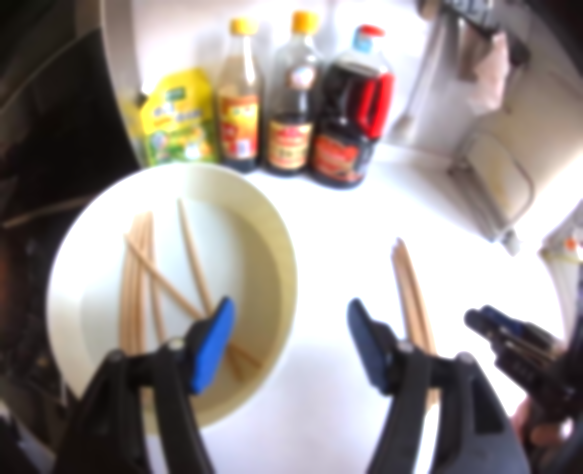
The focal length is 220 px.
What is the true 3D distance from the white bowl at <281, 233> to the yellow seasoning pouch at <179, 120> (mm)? 268
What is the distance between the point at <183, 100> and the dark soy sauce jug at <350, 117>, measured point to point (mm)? 257
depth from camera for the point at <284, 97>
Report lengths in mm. 247
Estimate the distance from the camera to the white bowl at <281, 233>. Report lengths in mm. 215
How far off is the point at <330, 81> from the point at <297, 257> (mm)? 230
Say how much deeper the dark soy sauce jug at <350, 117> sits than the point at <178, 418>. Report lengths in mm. 221
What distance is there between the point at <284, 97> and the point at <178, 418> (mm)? 316
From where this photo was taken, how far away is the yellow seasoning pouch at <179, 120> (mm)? 290
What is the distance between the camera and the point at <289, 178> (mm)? 357
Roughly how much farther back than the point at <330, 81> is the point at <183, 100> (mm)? 42
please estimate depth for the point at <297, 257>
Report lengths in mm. 185
